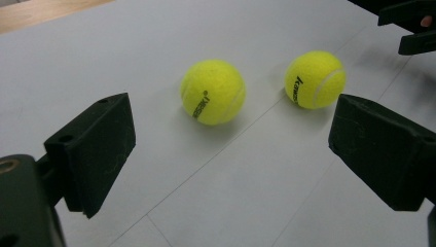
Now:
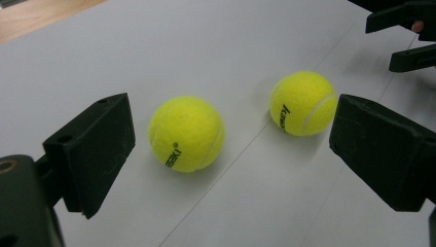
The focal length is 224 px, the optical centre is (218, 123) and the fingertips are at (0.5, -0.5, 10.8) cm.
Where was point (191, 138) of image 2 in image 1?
[219, 88]
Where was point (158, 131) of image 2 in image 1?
[191, 82]
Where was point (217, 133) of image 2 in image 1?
[240, 88]
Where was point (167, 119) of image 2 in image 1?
[199, 72]
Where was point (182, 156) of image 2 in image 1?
[210, 104]
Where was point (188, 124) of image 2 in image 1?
[217, 76]
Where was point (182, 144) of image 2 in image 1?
[211, 92]
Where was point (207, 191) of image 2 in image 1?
[225, 146]
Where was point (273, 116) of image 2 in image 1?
[287, 90]
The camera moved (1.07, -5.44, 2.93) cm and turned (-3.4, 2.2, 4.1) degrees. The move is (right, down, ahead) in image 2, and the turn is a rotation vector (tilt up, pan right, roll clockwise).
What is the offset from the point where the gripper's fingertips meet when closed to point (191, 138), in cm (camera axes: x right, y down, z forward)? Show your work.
Same point in image 1: (219, 88)
Lens distortion: small
Corrected for the turn = (219, 88) rotated by (3.4, -2.2, -4.1) degrees = (207, 75)
Disparity in y = 75 − 138 = -63 px
Pixels from centre = 75 − 123 = -48 px
Depth = (focal length × move down − pixels from centre × move ahead) ÷ disparity = (224 × (-5.44) − (-48) × 2.93) ÷ (-63) = (-1218.56 − (-140.64)) ÷ (-63) = -1077.92 ÷ (-63) = 17.1 cm
Right of the camera = (x − centre x) × depth ÷ focal length = (191 − 218) × 17.1 ÷ 224 = -2.1 cm
Down from the camera = (y − centre y) × depth ÷ focal length = (138 − 123) × 17.1 ÷ 224 = 1.1 cm
From the fingertips = (right, down, depth) − fingertips = (-2.1, 1.1, 17.1) − (0.5, -0.5, 10.8) = (-2.6, 1.6, 6.3) cm
Is that point where the fingertips would close? no
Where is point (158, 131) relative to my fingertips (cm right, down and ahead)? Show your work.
Same point in image 1: (191, 82)
Lens distortion: small
Corrected for the turn = (191, 82) rotated by (3.4, -2.2, -4.1) degrees = (178, 70)
Disparity in y = 70 − 131 = -61 px
Pixels from centre = 70 − 123 = -53 px
Depth = (focal length × move down − pixels from centre × move ahead) ÷ disparity = (224 × (-5.44) − (-53) × 2.93) ÷ (-61) = (-1218.56 − (-155.29)) ÷ (-61) = -1063.27 ÷ (-61) = 17.4 cm
Right of the camera = (x − centre x) × depth ÷ focal length = (158 − 218) × 17.4 ÷ 224 = -4.7 cm
Down from the camera = (y − centre y) × depth ÷ focal length = (131 − 123) × 17.4 ÷ 224 = 0.6 cm
From the fingertips = (right, down, depth) − fingertips = (-4.7, 0.6, 17.4) − (0.5, -0.5, 10.8) = (-5.2, 1.1, 6.6) cm
Is that point where the fingertips would close? no
